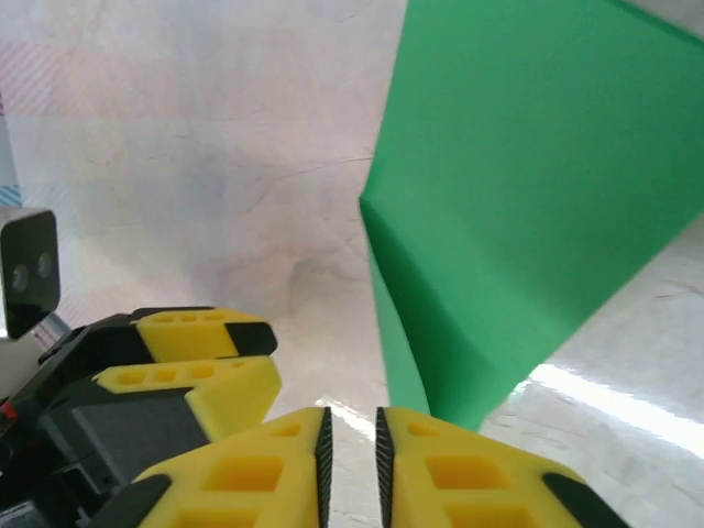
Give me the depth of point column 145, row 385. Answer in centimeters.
Maybe 15 centimeters.
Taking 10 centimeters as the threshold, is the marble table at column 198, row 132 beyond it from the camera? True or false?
True
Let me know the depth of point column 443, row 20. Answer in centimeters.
Depth: 14 centimeters.
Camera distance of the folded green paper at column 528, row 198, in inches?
Somewhere near 5 inches.
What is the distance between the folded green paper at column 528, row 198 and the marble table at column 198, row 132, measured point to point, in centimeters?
It comes to 19 centimeters.
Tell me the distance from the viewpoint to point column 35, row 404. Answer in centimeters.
Its depth is about 15 centimeters.
